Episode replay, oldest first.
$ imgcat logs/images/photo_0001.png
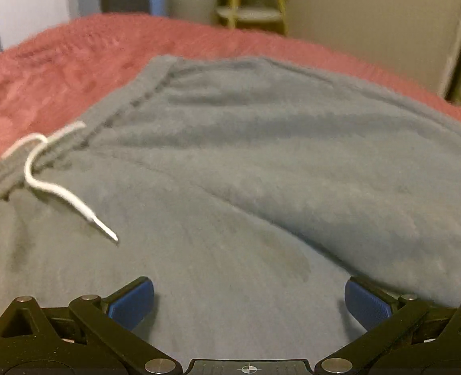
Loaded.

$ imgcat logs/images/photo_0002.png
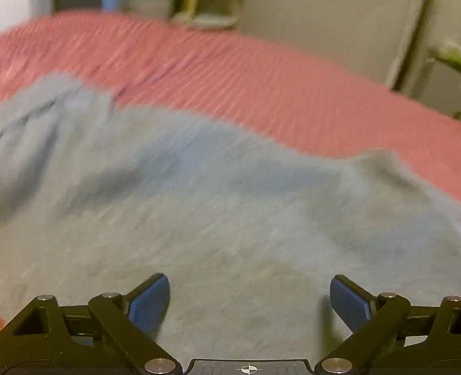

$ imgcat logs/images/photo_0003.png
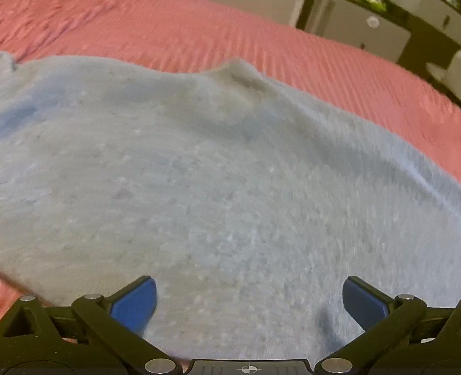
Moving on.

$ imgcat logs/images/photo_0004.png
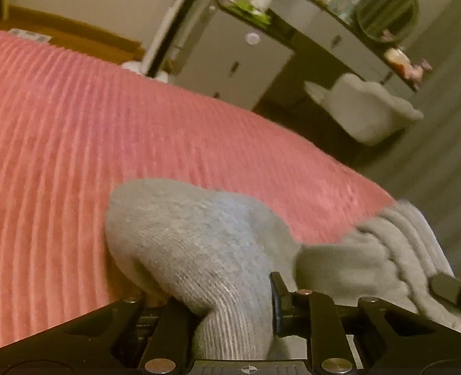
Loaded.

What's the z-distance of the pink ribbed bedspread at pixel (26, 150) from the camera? about 20.5 centimetres
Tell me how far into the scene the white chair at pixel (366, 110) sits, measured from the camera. about 113.1 centimetres
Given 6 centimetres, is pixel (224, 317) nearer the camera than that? no
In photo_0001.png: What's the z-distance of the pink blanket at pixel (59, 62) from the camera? about 42.5 centimetres
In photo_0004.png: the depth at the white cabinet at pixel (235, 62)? about 117.4 centimetres
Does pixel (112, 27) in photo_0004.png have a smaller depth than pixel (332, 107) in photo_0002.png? no
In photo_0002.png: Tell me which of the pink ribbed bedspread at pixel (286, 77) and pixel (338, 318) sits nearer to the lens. pixel (338, 318)
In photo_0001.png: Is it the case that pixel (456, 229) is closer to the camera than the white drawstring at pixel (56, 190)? yes
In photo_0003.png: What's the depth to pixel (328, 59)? about 41.0 centimetres
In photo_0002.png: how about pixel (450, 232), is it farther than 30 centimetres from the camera no
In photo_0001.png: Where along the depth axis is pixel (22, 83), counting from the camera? about 38.5 centimetres
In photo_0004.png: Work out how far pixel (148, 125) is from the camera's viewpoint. about 30.3 centimetres
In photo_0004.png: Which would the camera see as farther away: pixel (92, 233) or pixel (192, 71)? pixel (192, 71)
